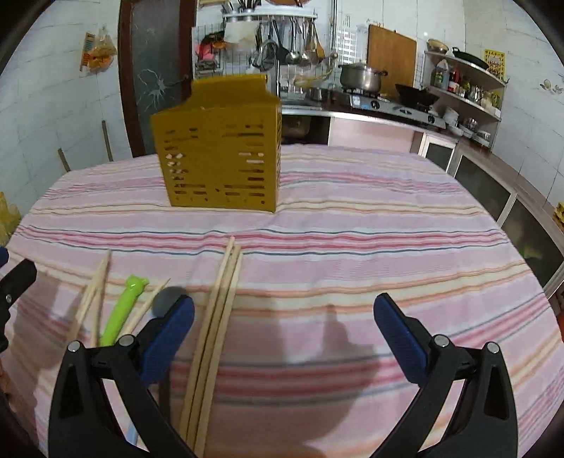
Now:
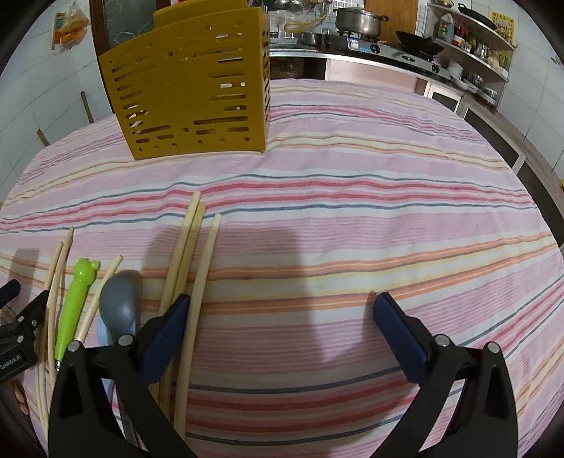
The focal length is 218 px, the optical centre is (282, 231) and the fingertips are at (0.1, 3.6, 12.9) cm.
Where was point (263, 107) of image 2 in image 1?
[275, 179]
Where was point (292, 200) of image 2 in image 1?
[293, 248]
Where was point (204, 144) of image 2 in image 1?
[230, 203]
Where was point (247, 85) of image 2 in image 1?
[265, 163]
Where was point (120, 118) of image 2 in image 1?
[164, 172]
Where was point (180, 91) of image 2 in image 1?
[215, 161]
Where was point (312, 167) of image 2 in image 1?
[308, 226]
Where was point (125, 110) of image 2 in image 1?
[170, 167]
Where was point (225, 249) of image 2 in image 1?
[246, 276]
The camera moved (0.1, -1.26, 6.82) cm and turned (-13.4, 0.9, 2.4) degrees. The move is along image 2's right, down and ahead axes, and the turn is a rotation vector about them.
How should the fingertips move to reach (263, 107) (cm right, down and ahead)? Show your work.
Same point in image 1: (275, 179)
Lens distortion: too large to triangulate
Depth by eye ≈ 15.6 cm
Right of the camera ≈ -1.6 cm
Down from the camera ≈ -10.0 cm
Offset = (right, down, depth) − fingertips = (-1.6, -10.0, 15.6) − (0.1, 3.6, 12.9) = (-1.7, -13.6, 2.7) cm
Would the fingertips close on that exact spot? no
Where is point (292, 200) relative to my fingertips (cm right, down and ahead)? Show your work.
Same point in image 1: (293, 248)
Lens distortion: small
Without the rotation = (293, 248) rotated by (13.4, -0.9, -2.4) degrees = (289, 196)
Shift in y = 196 − 200 = -4 px, too small to triangulate
Depth by eye ≈ 14.5 cm
Right of the camera = (x − centre x) × depth / focal length = (292 − 282) × 14.5 / 218 = 0.7 cm
Down from the camera = (y − centre y) × depth / focal length = (200 − 231) × 14.5 / 218 = -2.1 cm
Offset = (right, down, depth) − fingertips = (0.7, -2.1, 14.5) − (0.1, 3.6, 12.9) = (0.6, -5.7, 1.6) cm
Would the fingertips close on that exact spot? no
